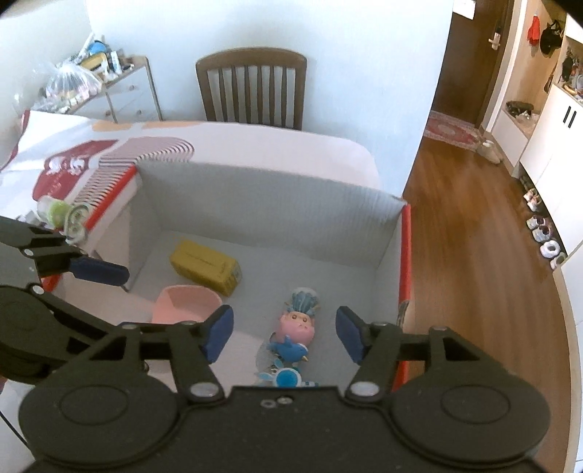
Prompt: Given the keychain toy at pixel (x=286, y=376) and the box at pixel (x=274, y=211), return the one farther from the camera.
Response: The box.

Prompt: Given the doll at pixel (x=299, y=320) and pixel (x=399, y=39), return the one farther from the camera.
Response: Pixel (x=399, y=39).

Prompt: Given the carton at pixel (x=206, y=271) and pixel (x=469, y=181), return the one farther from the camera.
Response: Pixel (x=469, y=181).

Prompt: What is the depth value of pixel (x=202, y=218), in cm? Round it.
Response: Around 29 cm.

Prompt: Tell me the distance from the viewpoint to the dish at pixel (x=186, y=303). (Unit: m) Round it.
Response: Around 0.26 m.

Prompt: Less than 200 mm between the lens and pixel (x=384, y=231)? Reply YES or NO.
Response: NO.

